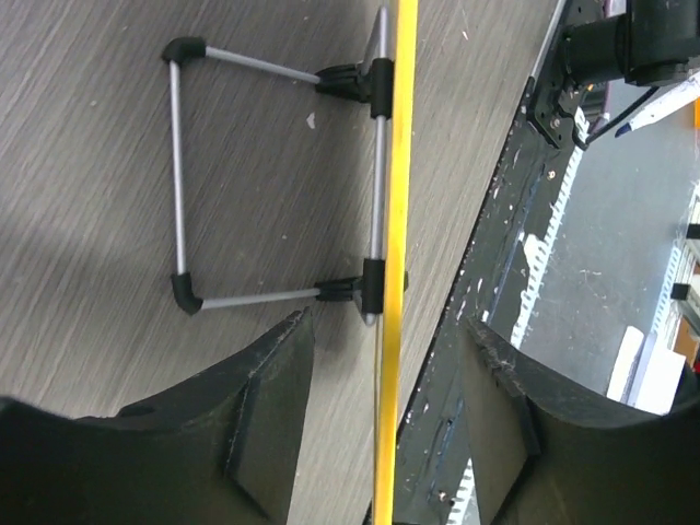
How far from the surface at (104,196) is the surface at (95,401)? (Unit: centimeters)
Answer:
Somewhere around 11.2 cm.
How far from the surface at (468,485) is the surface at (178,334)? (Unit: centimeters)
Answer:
Somewhere around 33.6 cm.
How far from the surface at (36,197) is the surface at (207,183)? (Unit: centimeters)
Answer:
Somewhere around 8.5 cm.
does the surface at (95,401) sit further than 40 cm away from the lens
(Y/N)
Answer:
N.
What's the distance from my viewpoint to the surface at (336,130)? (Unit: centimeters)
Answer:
34.4 cm from the camera.
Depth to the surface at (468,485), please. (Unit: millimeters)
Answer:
Depth: 467 mm.
